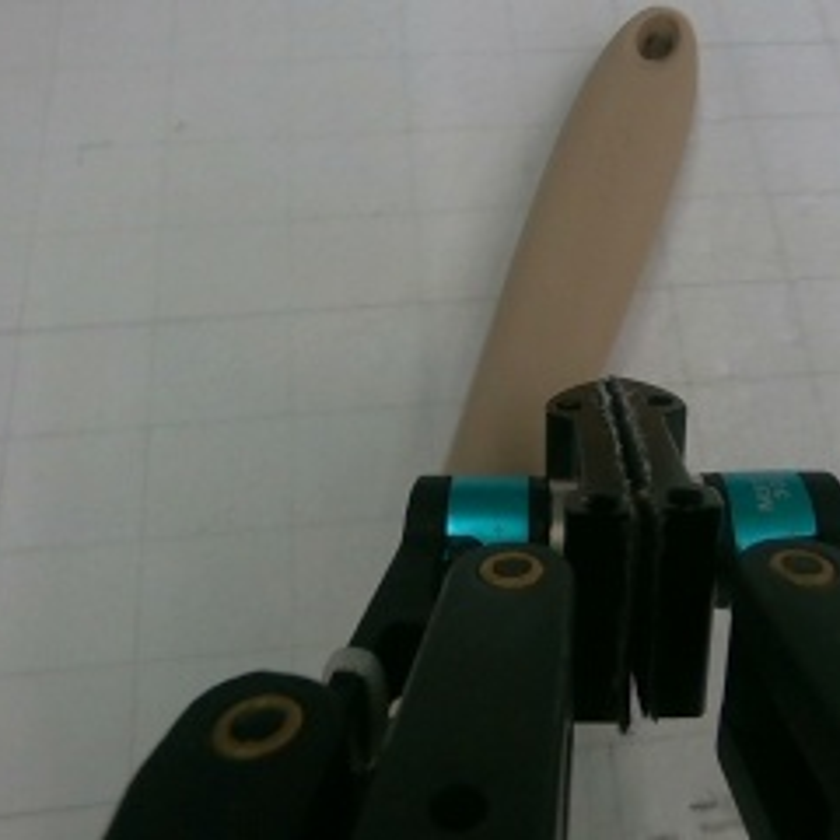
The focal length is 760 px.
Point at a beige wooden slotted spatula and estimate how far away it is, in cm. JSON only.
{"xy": [596, 208], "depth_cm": 14.2}
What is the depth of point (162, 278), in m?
0.139
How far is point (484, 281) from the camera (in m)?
0.143
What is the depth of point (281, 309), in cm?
13.8
